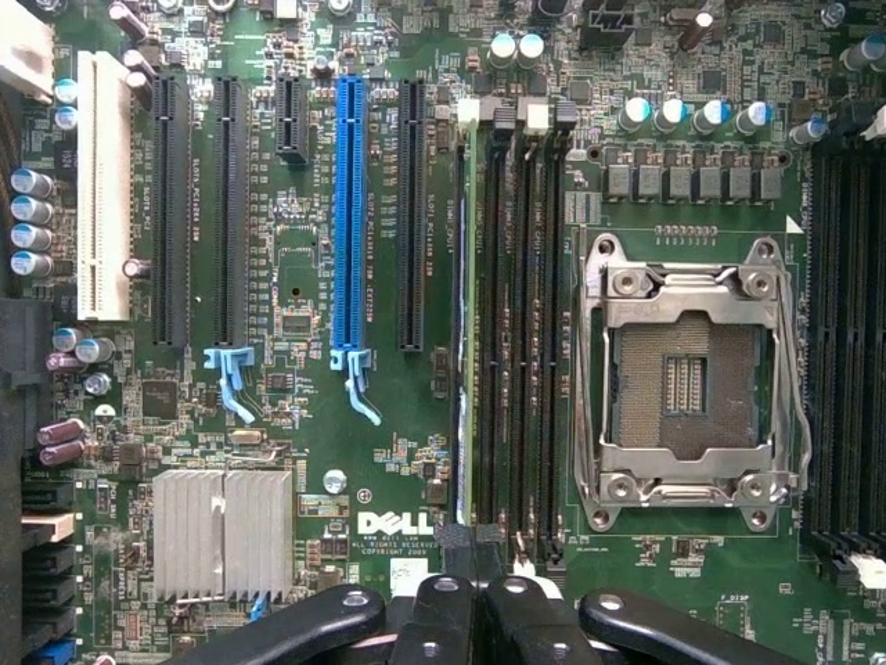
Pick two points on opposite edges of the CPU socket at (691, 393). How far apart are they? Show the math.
Real size ≈ 8.4 cm
Opposite edges: (691, 263), (691, 506)
Size in pixels = 506 − 263 = 243 px
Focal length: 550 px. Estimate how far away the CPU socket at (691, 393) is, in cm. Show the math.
Depth = focal length × real size / size in pixels = 550 × 8.4 / 243 = 19.0 cm
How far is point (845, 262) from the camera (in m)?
0.189
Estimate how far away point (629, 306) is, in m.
0.183
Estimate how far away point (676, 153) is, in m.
0.189
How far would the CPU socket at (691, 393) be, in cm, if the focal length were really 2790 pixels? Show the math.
Depth = focal length × real size / size in pixels = 2790 × 8.4 / 243 = 96.4 cm
